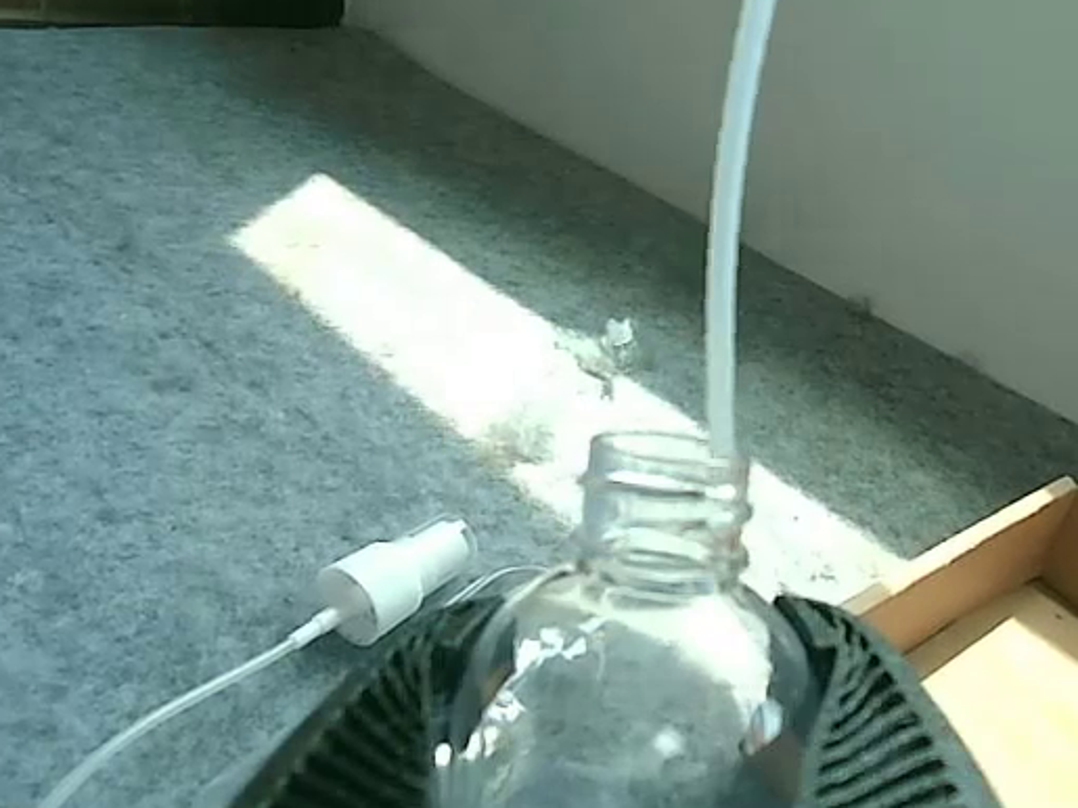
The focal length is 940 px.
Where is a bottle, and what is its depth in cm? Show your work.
Pixel: (635, 700)
Opposite edges: (461, 684), (809, 684)
Span in the image = 809 - 461 = 348 px
Physical span: about 3.8 cm
Depth = focal length * physical span / span in the image = 940 * 3.8 / 348 = 10.3 cm
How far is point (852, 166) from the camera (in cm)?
48.0
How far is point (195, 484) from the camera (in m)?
0.281
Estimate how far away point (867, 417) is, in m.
0.407
